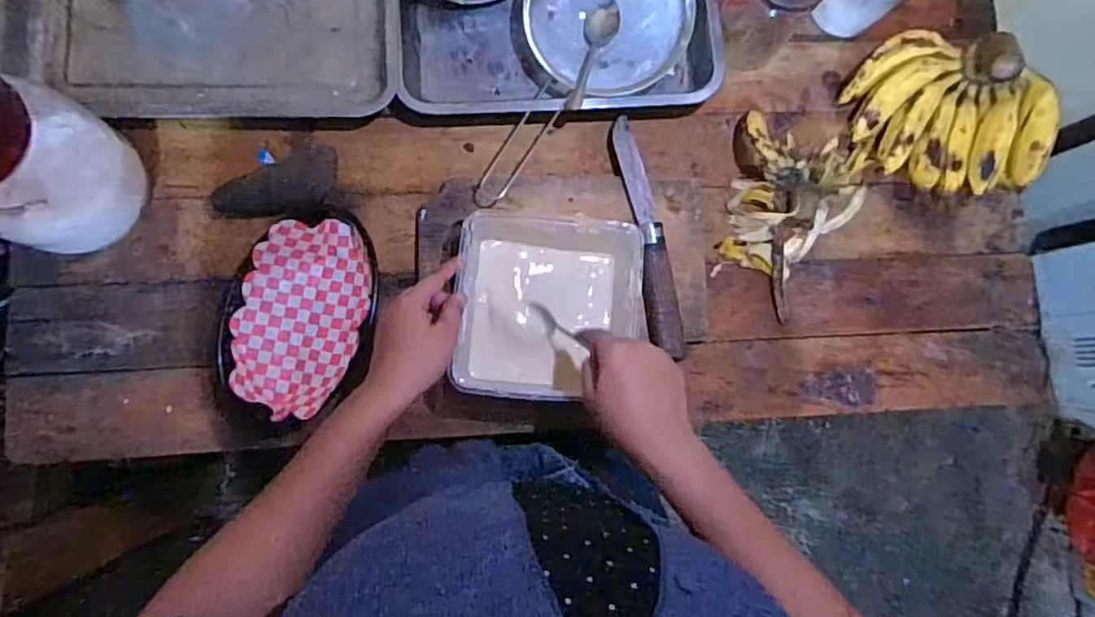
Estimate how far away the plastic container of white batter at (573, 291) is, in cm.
61.5
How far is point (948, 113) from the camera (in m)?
0.611
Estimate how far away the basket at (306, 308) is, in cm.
61.5
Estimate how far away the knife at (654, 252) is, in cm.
65.6
